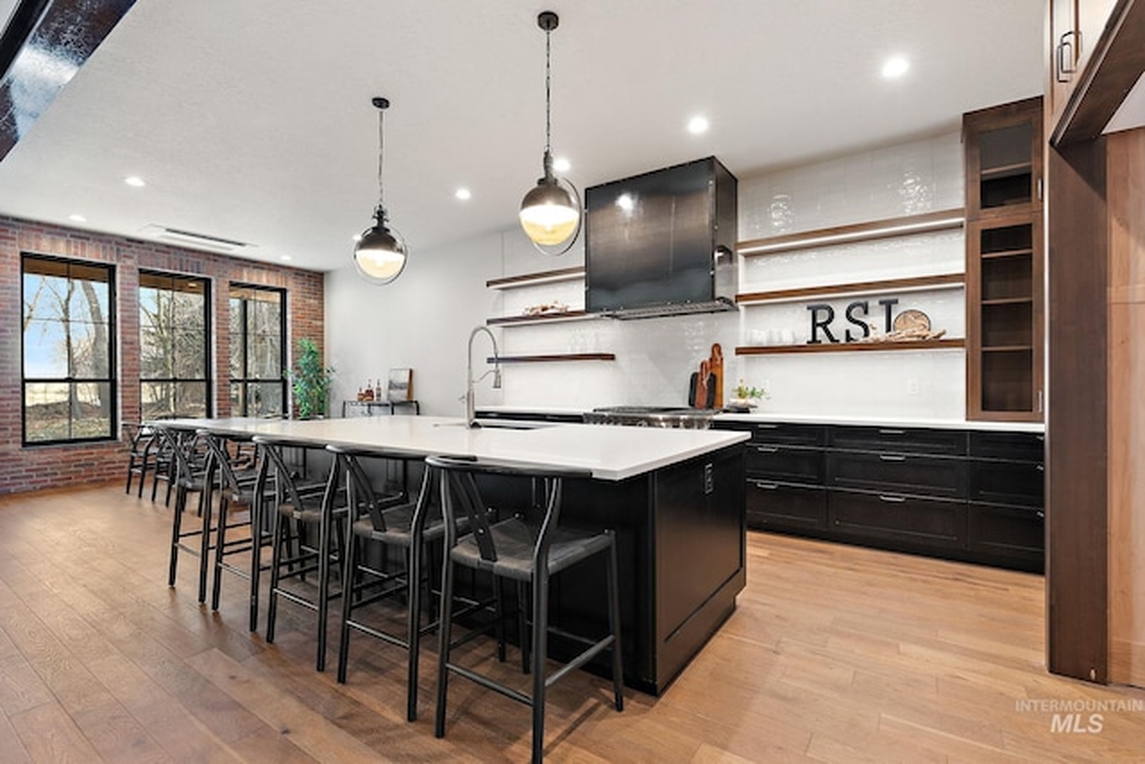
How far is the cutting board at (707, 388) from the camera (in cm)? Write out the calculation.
Edges: (696, 372), (696, 408)
True span ≈ 31.5 cm
Span in pixels = 408 - 372 = 36 px
Focal length ≈ 550 px
Depth = focal length * true span / span in pixels = 550 * 31.5 / 36 = 481.2 cm
